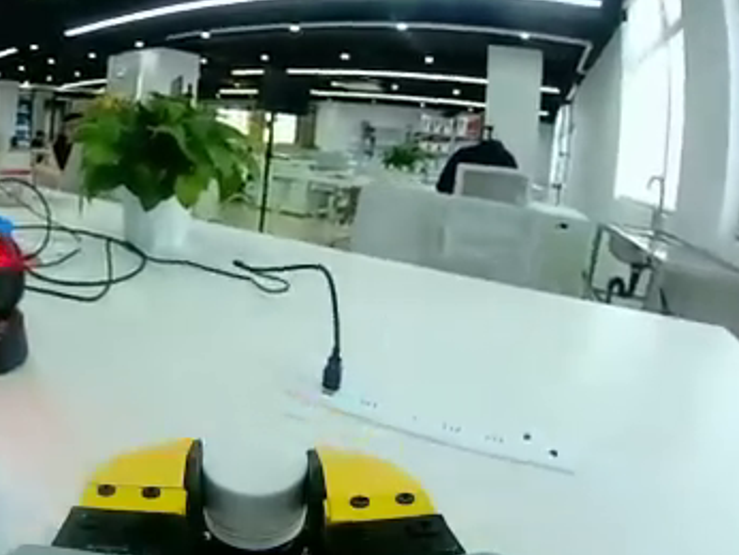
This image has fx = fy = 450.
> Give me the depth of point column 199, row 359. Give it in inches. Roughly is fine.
Roughly 18 in from the viewpoint.
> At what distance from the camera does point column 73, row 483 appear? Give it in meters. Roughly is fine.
Close to 0.24 m.
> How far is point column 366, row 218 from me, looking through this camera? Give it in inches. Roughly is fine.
I'd say 47 in.
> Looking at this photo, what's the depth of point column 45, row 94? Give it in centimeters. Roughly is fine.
Depth: 419 cm.
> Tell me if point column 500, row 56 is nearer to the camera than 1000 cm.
Yes.
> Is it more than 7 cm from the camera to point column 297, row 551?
Yes.
